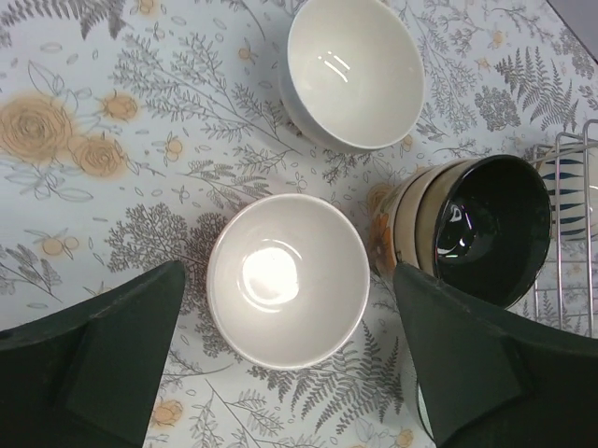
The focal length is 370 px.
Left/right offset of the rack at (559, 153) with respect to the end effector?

right: 0.269 metres

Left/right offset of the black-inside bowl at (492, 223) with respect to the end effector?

right: 0.159 metres

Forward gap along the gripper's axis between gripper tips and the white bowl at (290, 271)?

about 0.077 metres

